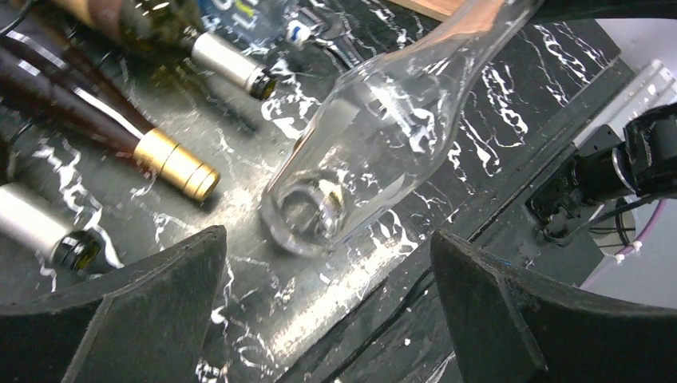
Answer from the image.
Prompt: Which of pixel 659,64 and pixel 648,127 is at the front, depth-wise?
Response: pixel 648,127

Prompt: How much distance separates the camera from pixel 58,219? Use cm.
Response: approximately 23.2 centimeters

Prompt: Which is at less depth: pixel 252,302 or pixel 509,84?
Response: pixel 252,302

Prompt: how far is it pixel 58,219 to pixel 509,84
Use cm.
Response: approximately 50.7 centimeters

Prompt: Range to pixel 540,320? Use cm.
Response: approximately 7.1 centimeters

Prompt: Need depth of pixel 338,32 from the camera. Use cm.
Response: approximately 39.9 centimeters

